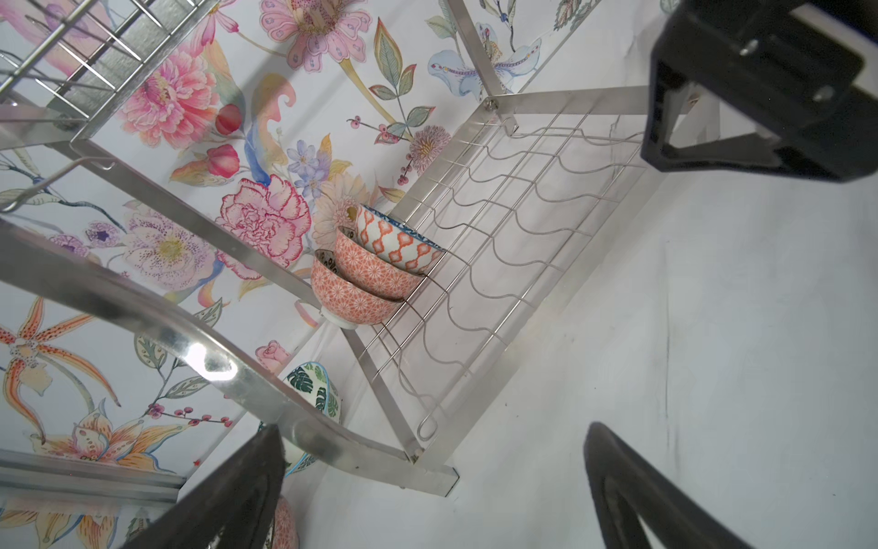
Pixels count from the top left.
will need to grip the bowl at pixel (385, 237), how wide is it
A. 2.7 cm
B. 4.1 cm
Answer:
B
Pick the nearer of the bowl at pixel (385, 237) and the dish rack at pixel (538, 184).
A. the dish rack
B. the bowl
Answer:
B
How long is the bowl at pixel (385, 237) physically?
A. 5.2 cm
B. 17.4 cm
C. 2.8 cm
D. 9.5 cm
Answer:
D
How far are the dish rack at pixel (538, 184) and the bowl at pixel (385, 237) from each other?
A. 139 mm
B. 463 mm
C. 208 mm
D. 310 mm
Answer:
C
